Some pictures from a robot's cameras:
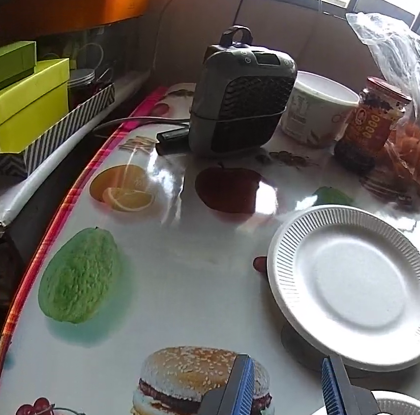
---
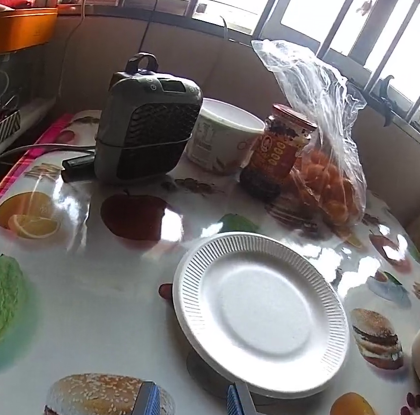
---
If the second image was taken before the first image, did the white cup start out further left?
Yes
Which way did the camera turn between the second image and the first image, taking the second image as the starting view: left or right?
Left
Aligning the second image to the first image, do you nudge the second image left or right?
Right
